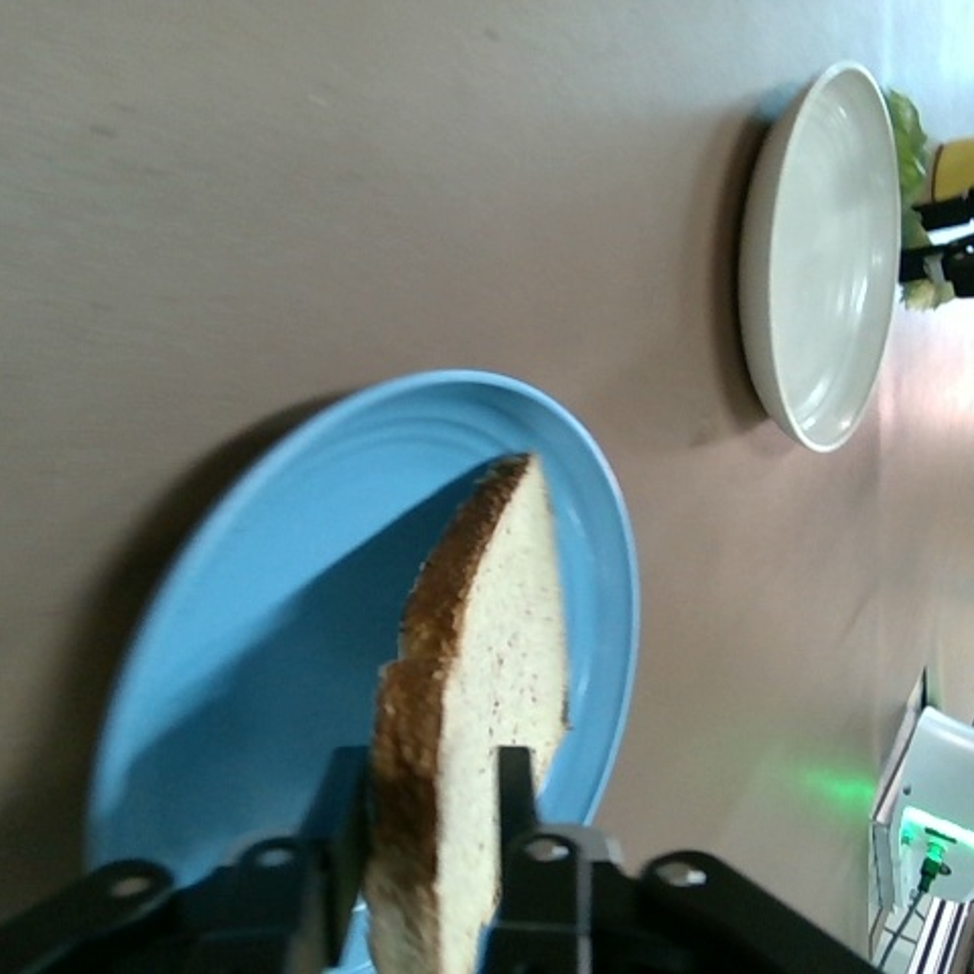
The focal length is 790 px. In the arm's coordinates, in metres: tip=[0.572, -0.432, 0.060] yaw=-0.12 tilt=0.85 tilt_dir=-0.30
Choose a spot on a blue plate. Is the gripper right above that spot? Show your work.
Blue plate: at (297, 609)
Where the gripper would land: (435, 793)
Offset right in the picture ≈ 0.009 m (as if seen from straight overhead; perspective puts the point's pixel left of the landing spot)
Offset up in the picture ≈ 0.023 m
Picture right, in the arm's axes = (cos(yaw), sin(yaw)) = (cos(-0.12), sin(-0.12)) = (0.993, -0.120)
Picture up, in the arm's axes = (-sin(yaw), cos(yaw)) = (0.120, 0.993)
Move = offset right · picture right + offset up · picture up = 0.009 · (0.993, -0.120) + 0.023 · (0.120, 0.993) = (0.012, 0.022) m
Target = tip + move = (0.572, -0.432) + (0.012, 0.022) = (0.584, -0.410) m
Length of the move = √(0.012² + 0.022²) = 0.025 m
Lined up (within 0.02 m)? 0.025 ≥ 0.02, so no
